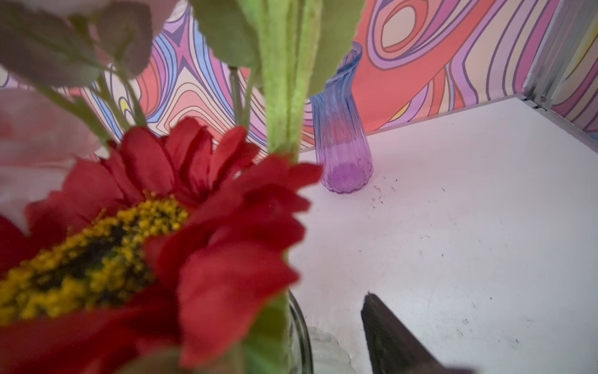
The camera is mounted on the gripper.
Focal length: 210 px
- If the arm was aimed at the purple vase at (x=343, y=155) but stopped at the red flower at (x=187, y=318), on which side of its target did it miss, left or right?
- Left.
- Would a small rightward shift of the gripper, as seen by the wrist camera, take it away from or toward the purple vase at (x=343, y=155)?
- Toward.
- In a depth map coloured red for near and blue for far, would the red flower at (x=187, y=318) be bluer than the purple vase at (x=343, y=155)?
- No.
